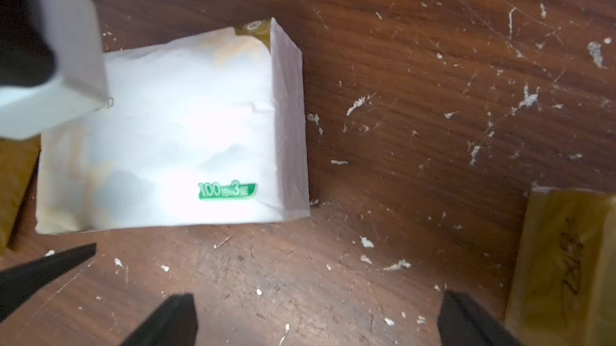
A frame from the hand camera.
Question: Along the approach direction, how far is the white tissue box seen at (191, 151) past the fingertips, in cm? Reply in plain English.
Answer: Projected onto the approach axis, the distance from the fingertips to the white tissue box seen at (191, 151) comes to 7.2 cm.

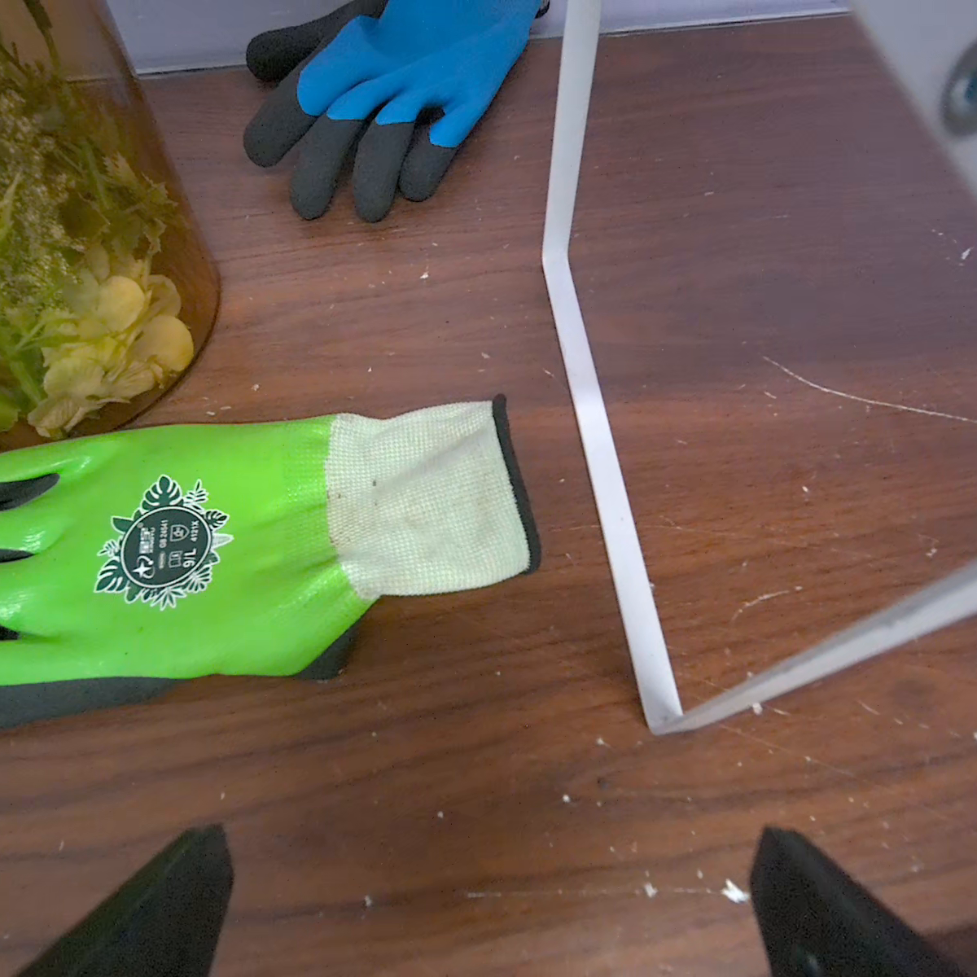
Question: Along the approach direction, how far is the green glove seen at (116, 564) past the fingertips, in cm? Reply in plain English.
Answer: Projected onto the approach axis, the distance from the fingertips to the green glove seen at (116, 564) comes to 9.5 cm.

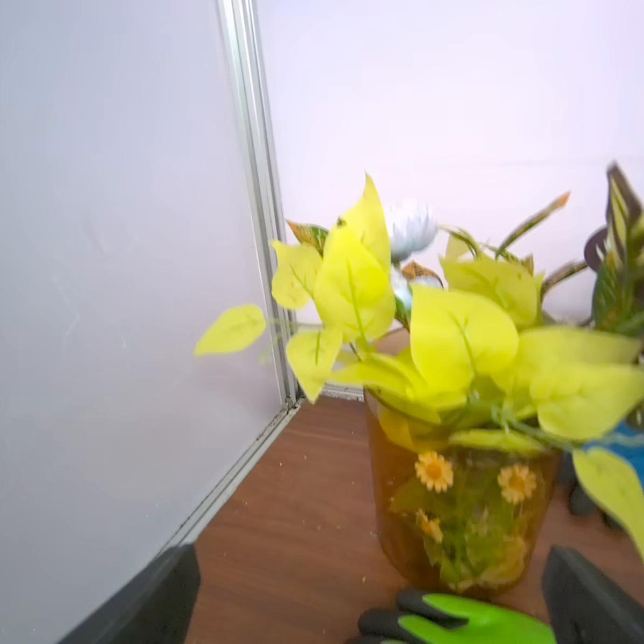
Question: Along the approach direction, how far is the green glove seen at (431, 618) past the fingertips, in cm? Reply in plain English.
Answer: Projected onto the approach axis, the distance from the fingertips to the green glove seen at (431, 618) comes to 9.1 cm.

